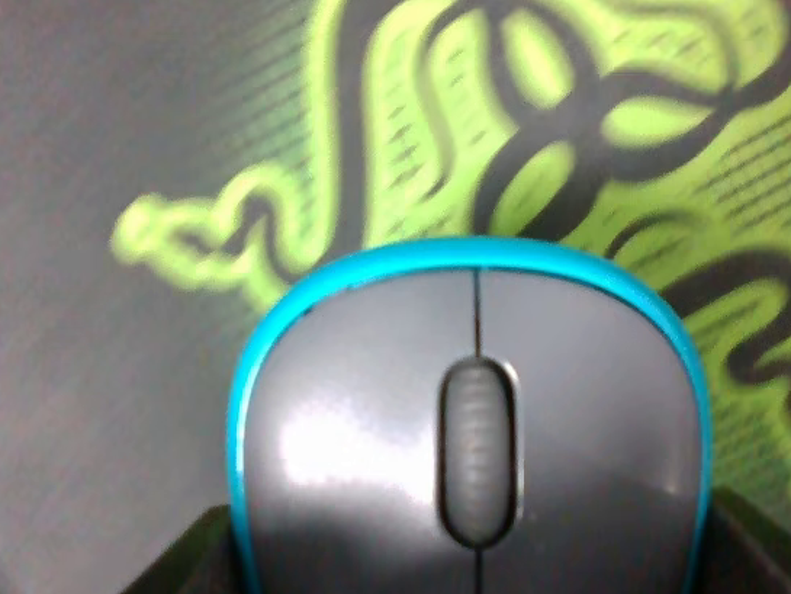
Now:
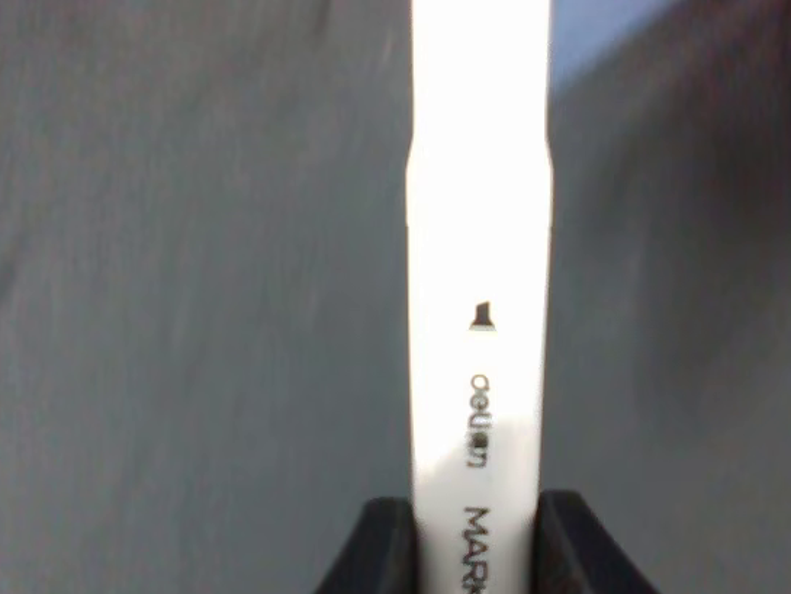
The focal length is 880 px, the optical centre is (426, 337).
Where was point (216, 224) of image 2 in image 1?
out of view
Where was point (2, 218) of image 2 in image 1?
out of view
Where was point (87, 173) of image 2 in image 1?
out of view
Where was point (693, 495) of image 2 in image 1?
out of view
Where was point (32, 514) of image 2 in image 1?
out of view
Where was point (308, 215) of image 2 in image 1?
out of view
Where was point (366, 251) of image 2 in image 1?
out of view
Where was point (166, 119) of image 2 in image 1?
out of view
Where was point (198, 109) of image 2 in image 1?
out of view
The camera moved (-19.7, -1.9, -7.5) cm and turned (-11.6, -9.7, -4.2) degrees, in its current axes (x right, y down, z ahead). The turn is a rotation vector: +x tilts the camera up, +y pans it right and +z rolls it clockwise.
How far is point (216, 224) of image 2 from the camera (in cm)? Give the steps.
Match in image 1: out of view, so can't triangulate
Estimated depth ≈ 26.7 cm
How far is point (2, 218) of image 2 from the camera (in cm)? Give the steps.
Match in image 1: out of view, so can't triangulate
Estimated depth ≈ 27.1 cm
